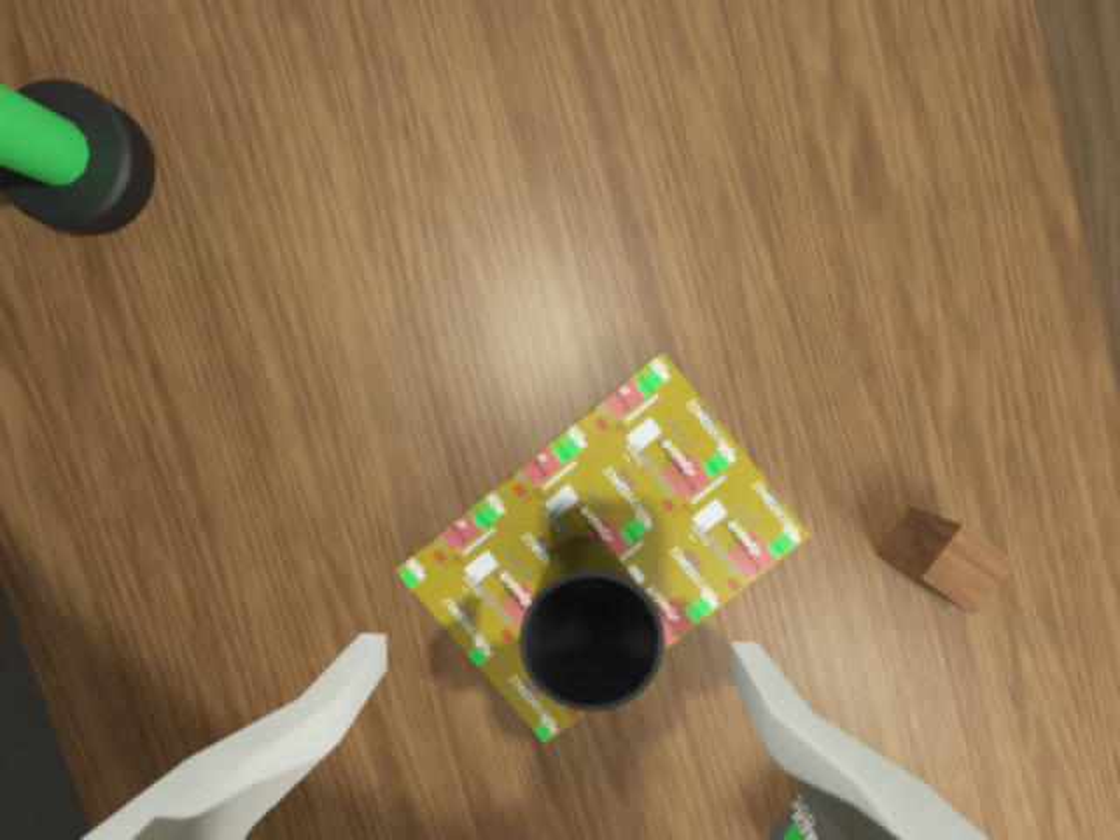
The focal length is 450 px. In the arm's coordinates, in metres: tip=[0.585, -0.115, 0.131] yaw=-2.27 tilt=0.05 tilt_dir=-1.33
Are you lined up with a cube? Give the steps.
Cube: at (945, 559)
Going straight down, the gripper lands at: (559, 502)
Gap right in the image ≈ 0.235 m
Gap up in the image ≈ -0.029 m
Image right, in the arm's axes = (cos(yaw), sin(yaw)) = (cos(-2.27), sin(-2.27)) = (-0.644, -0.765)
Image up, in the arm's axes = (-sin(yaw), cos(yaw)) = (0.765, -0.644)
Move = gap right · image right + gap up · image up = 0.235 · (-0.644, -0.765) + (-0.029) · (0.765, -0.644) = (-0.174, -0.161) m
Target = tip + move = (0.585, -0.115) + (-0.174, -0.161) = (0.411, -0.276) m
Distance to move = √((-0.174)² + (-0.161)²) = 0.237 m
Lined up (within 0.02 m)? 0.237 ≥ 0.02, so no
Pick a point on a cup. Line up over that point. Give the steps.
Cup: at (590, 629)
Going straight down, the gripper lands at: (559, 502)
Gap right in the image ≈ 0.019 m
Gap up in the image ≈ -0.069 m
Image right, in the arm's axes = (cos(yaw), sin(yaw)) = (cos(-2.27), sin(-2.27)) = (-0.644, -0.765)
Image up, in the arm's axes = (-sin(yaw), cos(yaw)) = (0.765, -0.644)
Move = gap right · image right + gap up · image up = 0.019 · (-0.644, -0.765) + (-0.069) · (0.765, -0.644) = (-0.065, 0.030) m
Target = tip + move = (0.585, -0.115) + (-0.065, 0.030) = (0.520, -0.085) m
Distance to move = √((-0.065)² + 0.030²) = 0.072 m
Lined up before the move (within 0.02 m)? 0.072 ≥ 0.02, so no
